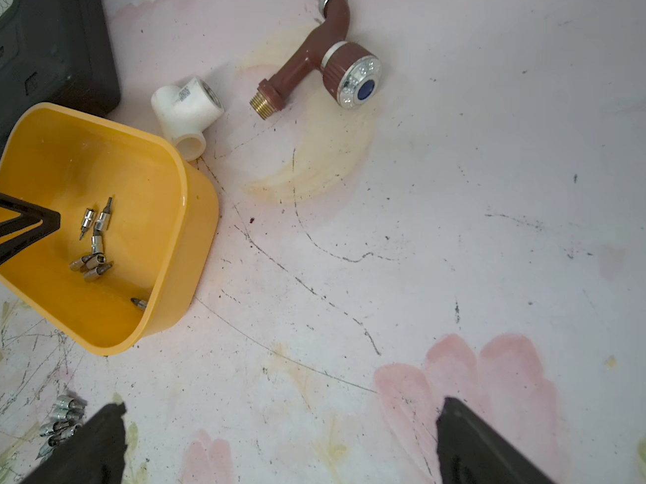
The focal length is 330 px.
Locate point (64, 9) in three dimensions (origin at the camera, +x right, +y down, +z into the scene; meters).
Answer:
(-0.264, -0.222, 0.299)

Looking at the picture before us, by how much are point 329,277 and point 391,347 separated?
0.063 meters

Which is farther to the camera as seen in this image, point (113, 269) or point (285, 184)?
point (113, 269)

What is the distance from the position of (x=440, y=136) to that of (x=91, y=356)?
1.233ft

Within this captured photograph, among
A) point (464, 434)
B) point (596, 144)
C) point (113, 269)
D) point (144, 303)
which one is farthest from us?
point (113, 269)

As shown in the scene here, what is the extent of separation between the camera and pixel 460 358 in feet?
0.764

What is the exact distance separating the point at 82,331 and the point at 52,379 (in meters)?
0.148

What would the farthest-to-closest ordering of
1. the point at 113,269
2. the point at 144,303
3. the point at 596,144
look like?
the point at 113,269
the point at 144,303
the point at 596,144

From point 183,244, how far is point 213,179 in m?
0.083

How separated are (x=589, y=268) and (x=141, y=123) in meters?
0.389

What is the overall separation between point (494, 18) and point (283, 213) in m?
0.200

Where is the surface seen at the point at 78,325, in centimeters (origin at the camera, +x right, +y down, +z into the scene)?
(-20.2, 6.5, 25.1)

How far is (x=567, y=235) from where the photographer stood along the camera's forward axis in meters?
0.225

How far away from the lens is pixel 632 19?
227 mm

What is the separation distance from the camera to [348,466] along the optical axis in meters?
0.244

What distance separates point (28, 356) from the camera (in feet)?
1.124

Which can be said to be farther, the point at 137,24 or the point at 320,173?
the point at 137,24

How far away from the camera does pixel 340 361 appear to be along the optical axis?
0.828ft

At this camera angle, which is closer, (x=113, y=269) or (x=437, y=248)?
(x=437, y=248)

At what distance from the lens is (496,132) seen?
24.1cm

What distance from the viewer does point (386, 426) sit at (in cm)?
24.0

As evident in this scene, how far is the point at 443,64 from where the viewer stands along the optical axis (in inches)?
9.99

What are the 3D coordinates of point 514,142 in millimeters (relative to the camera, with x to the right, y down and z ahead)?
(124, -62, 237)
